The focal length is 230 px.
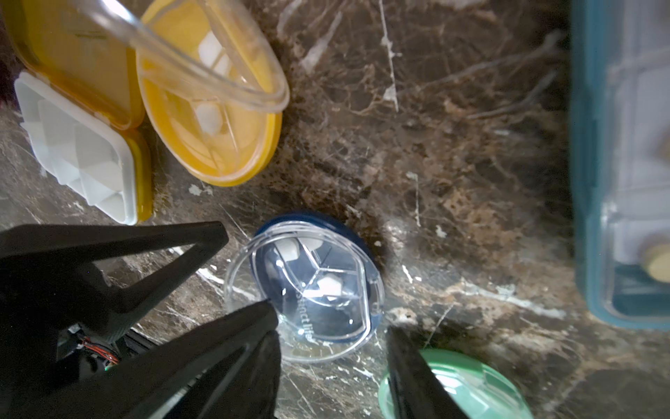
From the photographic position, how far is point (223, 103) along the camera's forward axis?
0.363 ft

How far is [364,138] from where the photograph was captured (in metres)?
0.101

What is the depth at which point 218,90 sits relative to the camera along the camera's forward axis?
0.109 meters

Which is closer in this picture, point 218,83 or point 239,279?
point 218,83

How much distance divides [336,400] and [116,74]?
0.256 m

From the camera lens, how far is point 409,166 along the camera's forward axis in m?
0.099

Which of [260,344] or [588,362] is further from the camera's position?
[588,362]

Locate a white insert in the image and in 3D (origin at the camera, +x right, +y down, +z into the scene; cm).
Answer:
(83, 144), at (-15.5, -3.6, 14.4)

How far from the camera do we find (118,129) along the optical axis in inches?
5.43

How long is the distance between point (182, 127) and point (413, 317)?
0.153 meters

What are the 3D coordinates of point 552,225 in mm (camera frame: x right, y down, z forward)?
(83, 6, 89)

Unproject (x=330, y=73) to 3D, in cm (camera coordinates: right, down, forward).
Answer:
(-0.1, -5.1, 9.6)

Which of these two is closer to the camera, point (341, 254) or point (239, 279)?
point (341, 254)

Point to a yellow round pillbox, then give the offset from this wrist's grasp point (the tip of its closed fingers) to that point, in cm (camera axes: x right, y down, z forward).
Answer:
[213, 109], offset (-5.9, -9.5, 1.8)

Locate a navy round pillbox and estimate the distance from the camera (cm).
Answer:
[318,279], 13.0 cm

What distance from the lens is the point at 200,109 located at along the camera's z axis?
0.378 feet

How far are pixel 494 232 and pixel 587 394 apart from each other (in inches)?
3.58

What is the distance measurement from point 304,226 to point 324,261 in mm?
25

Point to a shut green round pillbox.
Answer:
(471, 384)

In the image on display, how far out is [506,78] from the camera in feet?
0.254

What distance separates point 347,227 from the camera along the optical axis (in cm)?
11.6
